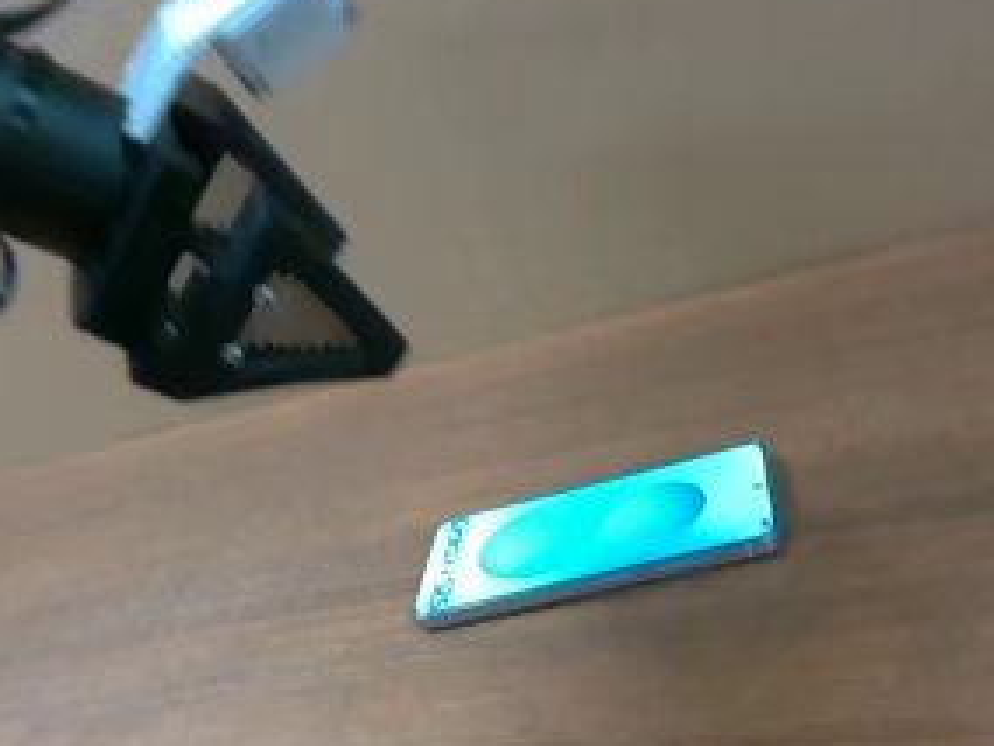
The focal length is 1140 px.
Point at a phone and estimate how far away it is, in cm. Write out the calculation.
Location: (645, 527)
Edges: (420, 583), (770, 496)
Size in pixels = √((770 - 420)² + (583 - 496)²) = 361 px
Real size ≈ 14.4 cm
Distance from the camera = focal length × real size / size in pixels = 1140 × 14.4 / 361 = 45.5 cm
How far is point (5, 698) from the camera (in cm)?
53.7
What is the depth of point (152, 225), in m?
0.332
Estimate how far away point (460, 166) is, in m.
0.620
